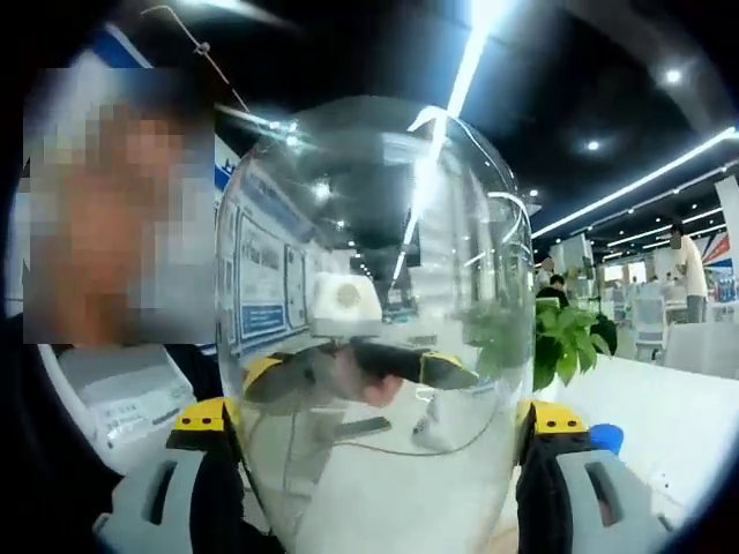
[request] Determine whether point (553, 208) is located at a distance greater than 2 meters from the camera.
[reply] Yep
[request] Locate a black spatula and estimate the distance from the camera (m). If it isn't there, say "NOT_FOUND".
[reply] NOT_FOUND
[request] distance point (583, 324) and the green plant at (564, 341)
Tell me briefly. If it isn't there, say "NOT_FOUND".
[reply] Roughly 0.09 meters in a straight line.
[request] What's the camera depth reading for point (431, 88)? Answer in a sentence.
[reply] I'd estimate 1.62 meters.
